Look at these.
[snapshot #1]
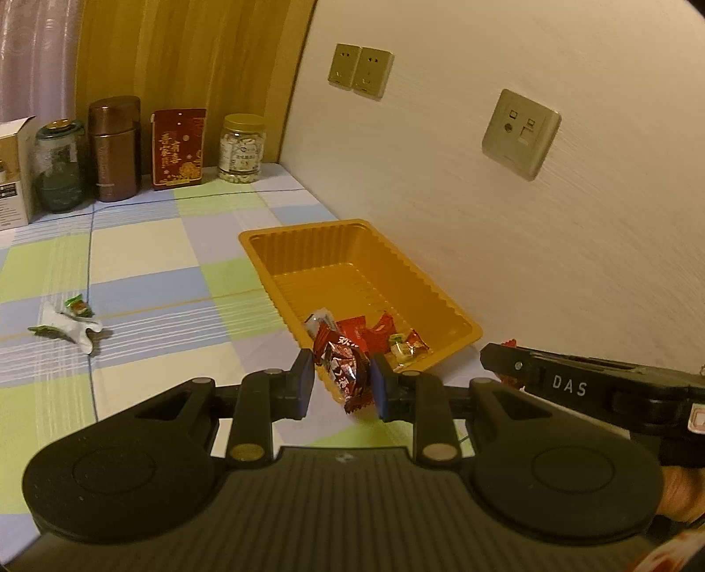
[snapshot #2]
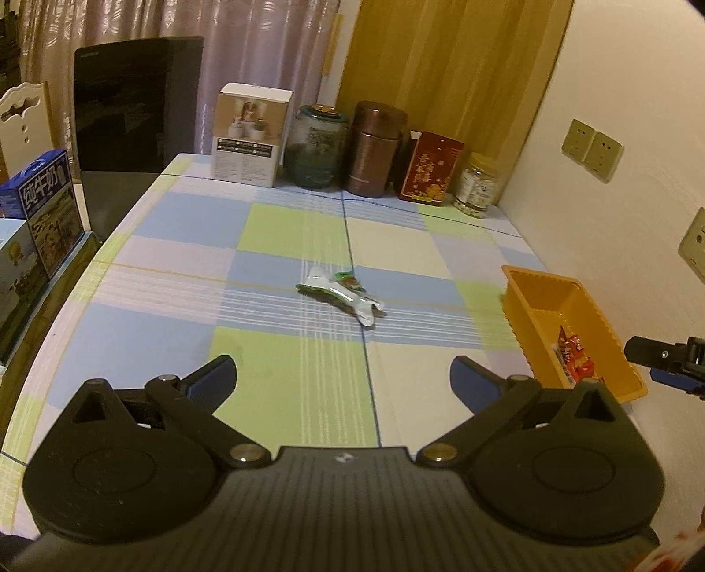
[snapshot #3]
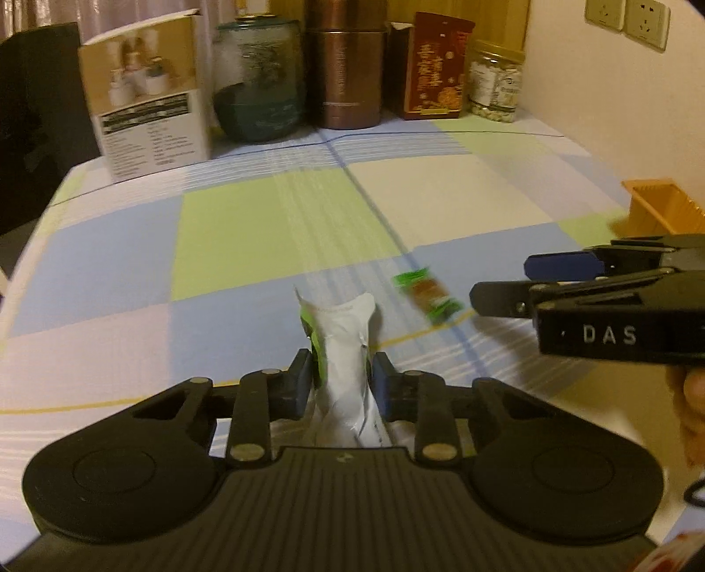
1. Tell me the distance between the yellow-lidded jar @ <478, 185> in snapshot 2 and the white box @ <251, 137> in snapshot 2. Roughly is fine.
512 millimetres
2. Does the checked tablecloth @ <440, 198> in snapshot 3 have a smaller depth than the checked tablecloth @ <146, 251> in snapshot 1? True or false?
true
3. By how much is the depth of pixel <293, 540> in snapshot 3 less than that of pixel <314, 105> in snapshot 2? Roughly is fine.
563 millimetres
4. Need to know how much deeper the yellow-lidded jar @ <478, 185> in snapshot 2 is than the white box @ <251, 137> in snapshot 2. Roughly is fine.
144 millimetres
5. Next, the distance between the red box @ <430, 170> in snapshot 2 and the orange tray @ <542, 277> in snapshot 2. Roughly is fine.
337 millimetres
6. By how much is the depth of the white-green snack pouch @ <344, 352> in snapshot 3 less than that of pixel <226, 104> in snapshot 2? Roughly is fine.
365 millimetres
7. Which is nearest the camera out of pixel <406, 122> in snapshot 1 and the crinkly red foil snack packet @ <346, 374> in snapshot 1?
the crinkly red foil snack packet @ <346, 374> in snapshot 1
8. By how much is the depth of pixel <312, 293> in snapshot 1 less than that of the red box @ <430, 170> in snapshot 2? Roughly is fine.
216 millimetres
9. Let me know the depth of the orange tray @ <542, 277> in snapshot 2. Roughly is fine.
493 millimetres
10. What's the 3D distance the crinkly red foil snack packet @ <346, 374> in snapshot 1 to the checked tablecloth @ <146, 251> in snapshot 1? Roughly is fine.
435 millimetres
